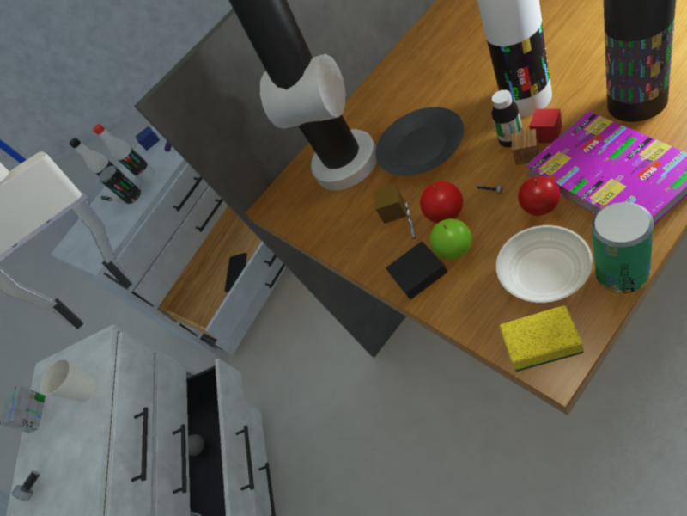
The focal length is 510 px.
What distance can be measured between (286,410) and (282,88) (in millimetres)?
1188

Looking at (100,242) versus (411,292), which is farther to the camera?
(411,292)

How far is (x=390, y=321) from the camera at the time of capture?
5.546 feet

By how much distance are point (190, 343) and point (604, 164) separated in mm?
1749

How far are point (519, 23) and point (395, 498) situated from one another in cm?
123.3

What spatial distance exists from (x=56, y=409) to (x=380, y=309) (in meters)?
0.920

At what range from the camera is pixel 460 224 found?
800 mm

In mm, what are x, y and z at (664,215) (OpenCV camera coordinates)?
(454, -60, 724)

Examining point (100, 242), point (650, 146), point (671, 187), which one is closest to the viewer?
point (100, 242)

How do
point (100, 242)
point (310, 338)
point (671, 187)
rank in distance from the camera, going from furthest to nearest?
point (310, 338), point (671, 187), point (100, 242)

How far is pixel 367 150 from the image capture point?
101.2 centimetres

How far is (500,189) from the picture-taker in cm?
85.5

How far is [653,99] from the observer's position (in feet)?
2.599

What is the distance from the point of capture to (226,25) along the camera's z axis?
3.061 feet

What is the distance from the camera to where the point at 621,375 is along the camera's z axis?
53.98 inches

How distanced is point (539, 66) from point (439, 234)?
34.3 centimetres

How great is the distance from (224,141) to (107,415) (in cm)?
65.2

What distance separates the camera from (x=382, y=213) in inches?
36.03

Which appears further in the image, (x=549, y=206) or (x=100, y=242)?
(x=549, y=206)

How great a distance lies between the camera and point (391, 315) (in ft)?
5.511

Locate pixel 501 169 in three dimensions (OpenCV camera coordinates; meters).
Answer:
(0.276, -0.153, 0.891)

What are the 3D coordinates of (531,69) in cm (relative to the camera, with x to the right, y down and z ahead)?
(31.4, -31.6, 85.7)

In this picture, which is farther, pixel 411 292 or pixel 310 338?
pixel 310 338
